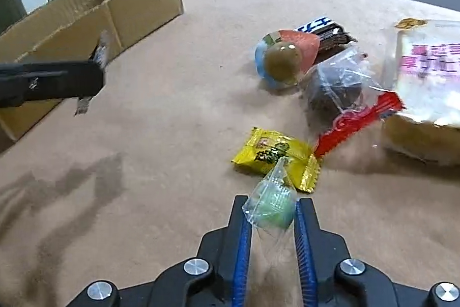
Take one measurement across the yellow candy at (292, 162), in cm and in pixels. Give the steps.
True size ≈ 4.5 cm
Edges: (245, 143), (318, 173)
Size in the image = √((318 - 245)² + (173 - 143)²) = 79 px
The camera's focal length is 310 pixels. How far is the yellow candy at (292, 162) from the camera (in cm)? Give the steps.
Depth = focal length × true size / size in the image = 310 × 4.5 / 79 = 17.7 cm
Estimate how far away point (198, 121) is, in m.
0.209
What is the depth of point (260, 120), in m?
0.204
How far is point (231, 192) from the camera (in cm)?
16.5
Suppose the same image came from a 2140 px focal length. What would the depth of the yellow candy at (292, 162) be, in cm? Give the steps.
Depth = focal length × true size / size in the image = 2140 × 4.5 / 79 = 121.9 cm
